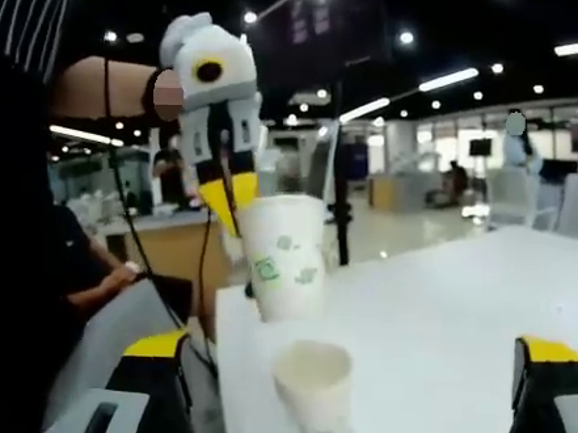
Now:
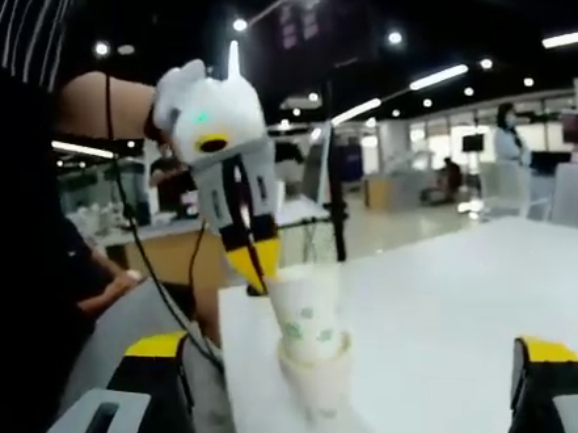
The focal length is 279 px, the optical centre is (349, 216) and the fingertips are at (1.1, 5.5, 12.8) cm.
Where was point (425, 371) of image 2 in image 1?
[425, 386]
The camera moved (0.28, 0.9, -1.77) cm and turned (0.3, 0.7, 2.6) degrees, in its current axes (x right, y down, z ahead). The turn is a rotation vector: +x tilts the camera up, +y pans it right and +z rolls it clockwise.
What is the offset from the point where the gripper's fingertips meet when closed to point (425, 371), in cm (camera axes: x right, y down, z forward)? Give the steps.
Match in image 1: (425, 386)
Lens distortion: too large to triangulate
Depth by eye ≈ 32.1 cm
Right of the camera ≈ 10.1 cm
Down from the camera ≈ 20.7 cm
Offset = (right, down, depth) - fingertips = (10.1, 20.7, 32.1) - (1.1, 5.5, 12.8) = (9.0, 15.2, 19.3) cm
Is that point where the fingertips would close? no
